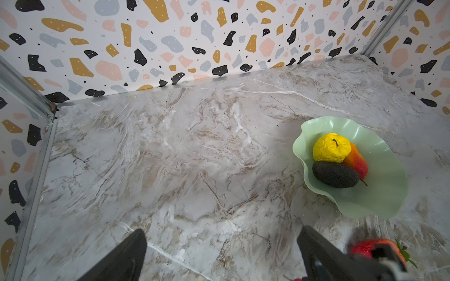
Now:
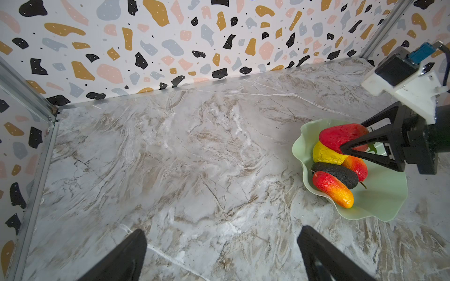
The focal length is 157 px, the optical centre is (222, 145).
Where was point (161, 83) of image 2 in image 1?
[160, 81]
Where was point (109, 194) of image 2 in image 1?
[109, 191]
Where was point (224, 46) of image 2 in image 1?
[224, 43]
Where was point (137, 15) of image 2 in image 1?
[136, 10]
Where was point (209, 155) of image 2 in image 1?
[209, 153]
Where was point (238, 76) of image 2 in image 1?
[239, 73]
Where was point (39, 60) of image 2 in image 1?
[37, 57]
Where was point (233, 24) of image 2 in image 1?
[233, 20]
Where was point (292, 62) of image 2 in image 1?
[293, 59]
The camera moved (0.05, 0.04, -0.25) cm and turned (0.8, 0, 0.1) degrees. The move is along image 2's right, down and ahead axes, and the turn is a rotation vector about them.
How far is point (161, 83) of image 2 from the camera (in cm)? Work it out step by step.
Match in image 1: (160, 81)
Lens distortion: small
Without the rotation = (160, 81) rotated by (-0.8, 0, -0.1) degrees = (160, 84)
Shift in x = 160 - 161 = -1 px, too small to triangulate
Estimated depth ≈ 51.8 cm
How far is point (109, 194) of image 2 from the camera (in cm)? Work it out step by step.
Match in image 1: (109, 191)
Lens distortion: small
Without the rotation = (109, 191) rotated by (-0.8, 0, -0.1) degrees = (109, 194)
Shift in x = 109 - 109 = 0 px, too small to triangulate
Estimated depth ≈ 33.7 cm
